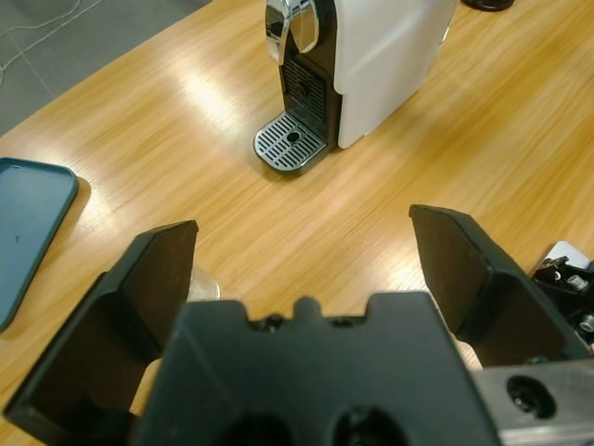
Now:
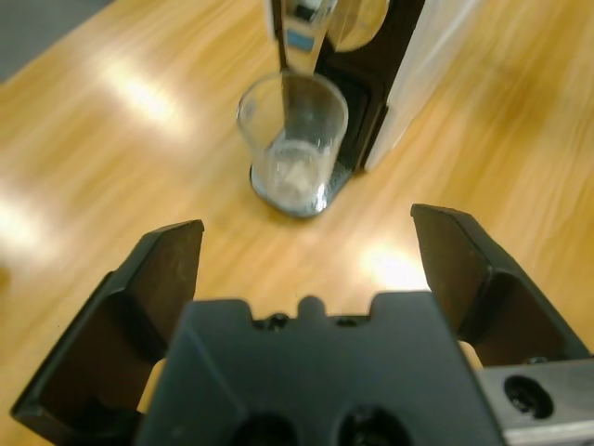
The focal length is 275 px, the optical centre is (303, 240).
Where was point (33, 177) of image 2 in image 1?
[115, 130]
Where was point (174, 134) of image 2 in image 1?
[211, 111]
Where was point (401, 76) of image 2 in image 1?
[338, 70]
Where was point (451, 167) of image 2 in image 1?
[412, 153]
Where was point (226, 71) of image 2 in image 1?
[256, 71]
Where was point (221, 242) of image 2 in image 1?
[228, 186]
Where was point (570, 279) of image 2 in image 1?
hidden
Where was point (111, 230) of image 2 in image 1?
[158, 169]
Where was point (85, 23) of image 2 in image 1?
[164, 30]
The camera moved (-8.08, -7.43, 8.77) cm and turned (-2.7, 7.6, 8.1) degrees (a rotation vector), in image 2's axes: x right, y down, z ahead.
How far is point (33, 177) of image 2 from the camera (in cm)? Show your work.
In image 1: (115, 130)
Lens distortion: small
With the camera's turn undone = (115, 130) rotated by (2.7, -7.6, -8.1) degrees = (34, 135)
Disparity in y = 135 - 177 = -42 px
Pixels from centre = 135 - 240 = -105 px
Depth = (focal length * move down - pixels from centre * move ahead) / disparity = (275 * (-7.43) - (-105) * 8.77) / (-42) = (-2043.25 - (-920.85)) / (-42) = -1122.4 / (-42) = 26.7 cm
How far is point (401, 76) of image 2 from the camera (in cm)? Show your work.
In image 1: (338, 70)
Lens distortion: small
With the camera's turn undone = (338, 70) rotated by (2.7, -7.6, -8.1) degrees = (276, 51)
Disparity in x = 276 - 401 = -125 px
Pixels from centre = 276 - 303 = -27 px
Depth = (focal length * move right - pixels from centre * move ahead) / disparity = (275 * (-8.08) - (-27) * 8.77) / (-125) = (-2222 - (-236.79)) / (-125) = -1985.21 / (-125) = 15.9 cm
